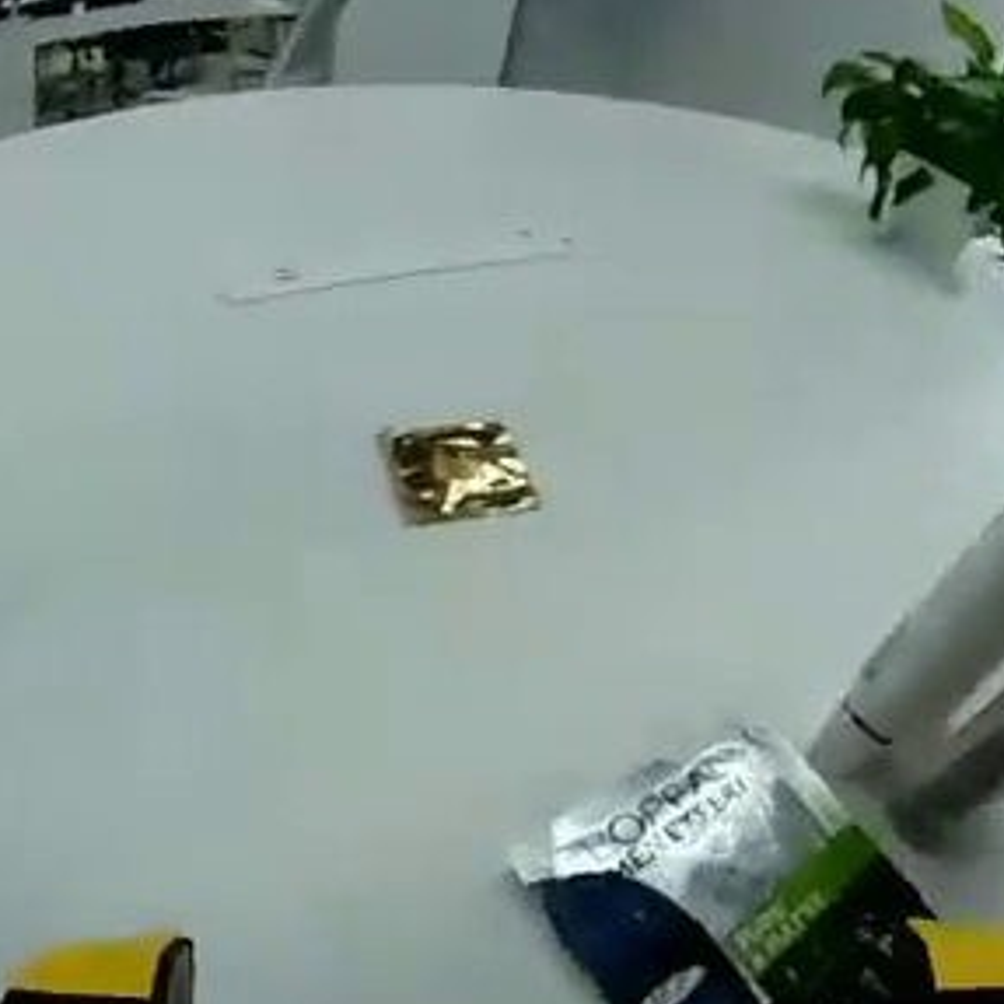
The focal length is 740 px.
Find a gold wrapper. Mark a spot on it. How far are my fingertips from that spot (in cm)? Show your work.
Where the fingertips would meet: pixel (528, 884), depth ~ 12.4 cm
Gold wrapper: pixel (453, 470), depth ~ 33.4 cm
Ahead = object depth - fingertip depth = 33.4 - 12.4 = 21.0 cm
Right of the fingertips ~ -3.9 cm
Down from the fingertips ~ -10.9 cm
Total distance = sqrt(ahead**2 + right**2 + down**2) = sqrt(21.0**2 + (-3.9)**2 + (-10.9)**2) = 24.0 cm
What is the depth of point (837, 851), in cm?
24.1
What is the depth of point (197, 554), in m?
0.27
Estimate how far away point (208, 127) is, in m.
0.63
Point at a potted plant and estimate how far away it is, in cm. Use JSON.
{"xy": [967, 155], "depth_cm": 66.3}
